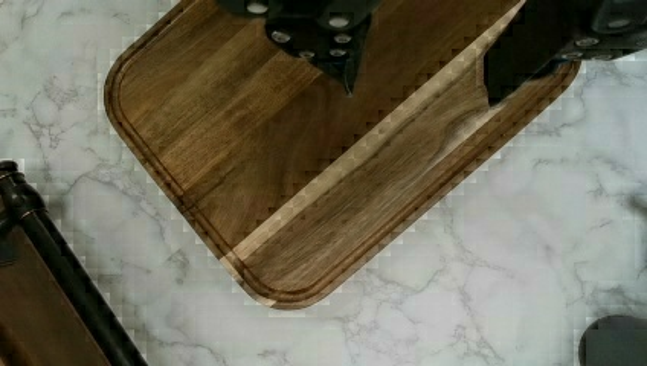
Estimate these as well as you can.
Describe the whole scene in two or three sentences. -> A rounded rectangular board with a groove around its edge lies at an angle on a pale surface with grey veining. Two black gripper fingers with visible screws reach in from the top. Part of another brown item with a dark bar along its side is at the lower left, and a dark rounded object peeks in at the lower right.
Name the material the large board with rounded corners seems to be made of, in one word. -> Wood
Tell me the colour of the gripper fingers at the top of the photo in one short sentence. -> The gripper fingers are black.
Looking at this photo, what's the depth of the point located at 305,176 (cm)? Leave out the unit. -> 43.6
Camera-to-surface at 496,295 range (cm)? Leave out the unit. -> 42.2
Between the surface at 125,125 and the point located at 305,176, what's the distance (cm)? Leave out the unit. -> 18.6
